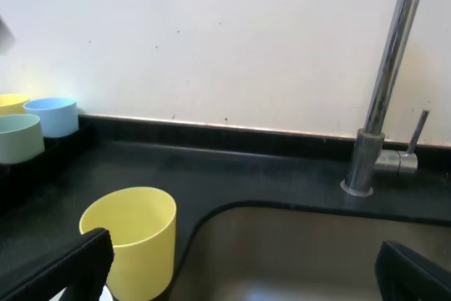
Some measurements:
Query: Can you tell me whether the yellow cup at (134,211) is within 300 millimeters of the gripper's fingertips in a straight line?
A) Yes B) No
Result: A) Yes
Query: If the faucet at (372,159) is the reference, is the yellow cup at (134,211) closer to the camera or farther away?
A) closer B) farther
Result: A) closer
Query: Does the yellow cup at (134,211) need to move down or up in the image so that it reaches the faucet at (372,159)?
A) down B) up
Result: B) up
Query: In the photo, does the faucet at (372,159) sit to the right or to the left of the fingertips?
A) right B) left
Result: A) right
